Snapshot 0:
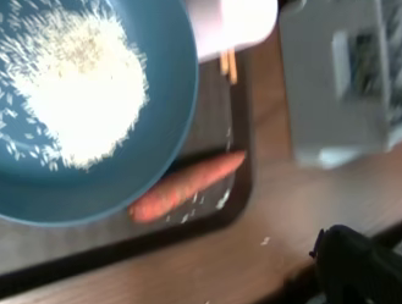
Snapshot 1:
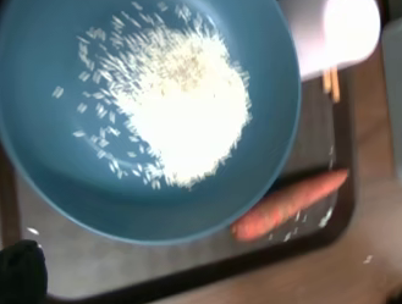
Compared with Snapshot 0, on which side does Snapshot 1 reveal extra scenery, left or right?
Left
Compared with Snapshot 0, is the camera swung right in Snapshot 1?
No
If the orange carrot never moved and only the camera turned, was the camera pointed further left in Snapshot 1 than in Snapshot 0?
Yes
